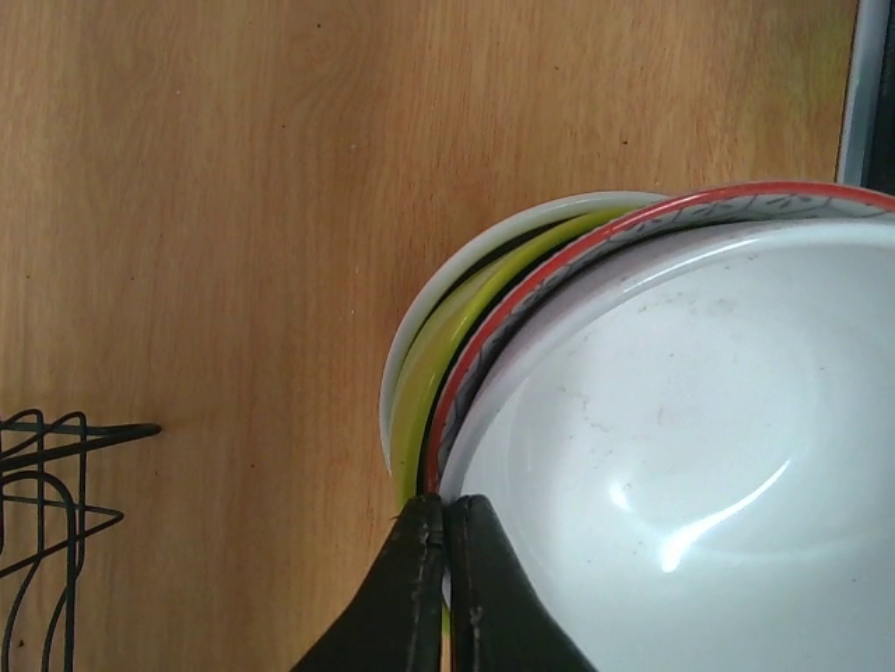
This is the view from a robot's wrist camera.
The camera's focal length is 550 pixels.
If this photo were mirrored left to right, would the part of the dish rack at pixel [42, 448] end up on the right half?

Yes

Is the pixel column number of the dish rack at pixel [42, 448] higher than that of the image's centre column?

No

